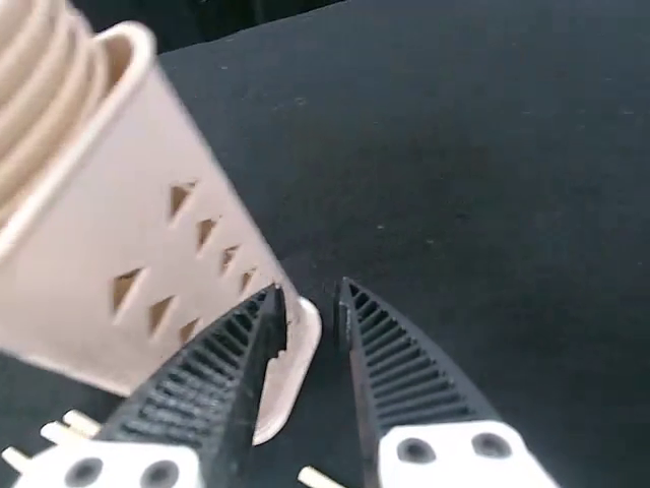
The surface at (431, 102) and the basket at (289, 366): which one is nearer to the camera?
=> The basket at (289, 366)
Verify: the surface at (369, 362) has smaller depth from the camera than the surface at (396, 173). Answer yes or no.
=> Yes
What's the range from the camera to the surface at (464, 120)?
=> About 265 mm
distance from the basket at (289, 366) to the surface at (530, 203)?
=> About 141 mm
